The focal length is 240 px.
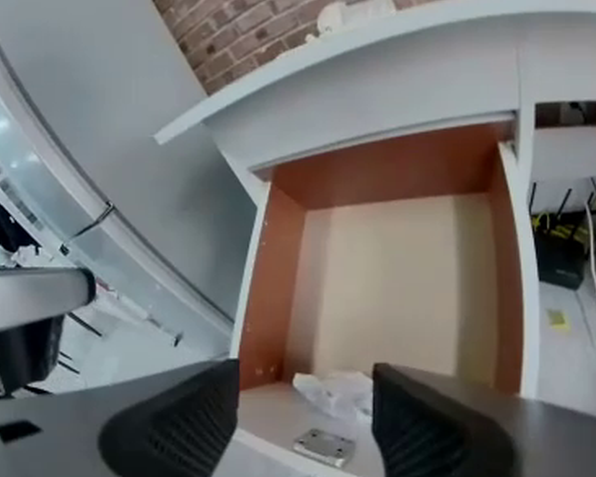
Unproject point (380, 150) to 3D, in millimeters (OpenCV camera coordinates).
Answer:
(85, -92, 243)

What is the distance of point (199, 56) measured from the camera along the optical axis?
0.718 metres

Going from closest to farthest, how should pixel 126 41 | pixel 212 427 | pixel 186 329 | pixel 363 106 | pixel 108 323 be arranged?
pixel 212 427 < pixel 363 106 < pixel 126 41 < pixel 186 329 < pixel 108 323

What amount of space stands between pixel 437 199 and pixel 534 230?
73.0 centimetres

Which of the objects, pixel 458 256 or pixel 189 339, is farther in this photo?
pixel 189 339

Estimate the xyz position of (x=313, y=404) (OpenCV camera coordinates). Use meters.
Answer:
(0.015, 0.181, 0.238)

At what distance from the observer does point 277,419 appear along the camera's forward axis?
0.209m

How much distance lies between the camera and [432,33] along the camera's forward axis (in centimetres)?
13.2

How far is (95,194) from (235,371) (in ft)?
1.876

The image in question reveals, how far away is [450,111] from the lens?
0.177m

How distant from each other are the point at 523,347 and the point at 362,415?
156 millimetres

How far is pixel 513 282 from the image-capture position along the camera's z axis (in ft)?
0.574

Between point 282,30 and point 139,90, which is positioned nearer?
point 139,90

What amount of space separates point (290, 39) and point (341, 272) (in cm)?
68.9

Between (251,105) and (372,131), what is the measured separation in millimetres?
119

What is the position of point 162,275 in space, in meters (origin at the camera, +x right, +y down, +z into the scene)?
(-0.345, 0.093, 0.583)

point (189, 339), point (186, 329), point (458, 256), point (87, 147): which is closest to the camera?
point (458, 256)

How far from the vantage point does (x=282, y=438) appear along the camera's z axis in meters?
0.173

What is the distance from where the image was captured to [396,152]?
0.240 meters

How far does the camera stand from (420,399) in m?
0.058

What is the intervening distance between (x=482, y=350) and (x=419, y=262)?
130 millimetres

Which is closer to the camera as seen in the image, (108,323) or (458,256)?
(458,256)

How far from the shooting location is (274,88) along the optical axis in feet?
0.673
